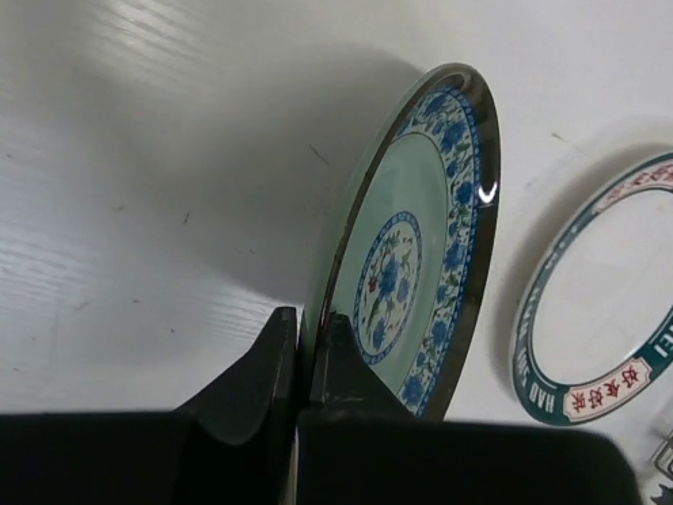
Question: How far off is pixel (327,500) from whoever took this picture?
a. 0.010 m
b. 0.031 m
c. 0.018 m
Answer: b

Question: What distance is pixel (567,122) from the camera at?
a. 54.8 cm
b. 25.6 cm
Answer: b

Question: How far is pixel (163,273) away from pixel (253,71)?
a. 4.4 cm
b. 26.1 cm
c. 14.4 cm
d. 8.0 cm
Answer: d

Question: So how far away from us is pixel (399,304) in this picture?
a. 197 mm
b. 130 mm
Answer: a

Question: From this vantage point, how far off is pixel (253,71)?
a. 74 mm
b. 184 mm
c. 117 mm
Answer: b

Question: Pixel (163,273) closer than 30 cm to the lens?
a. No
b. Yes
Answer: b

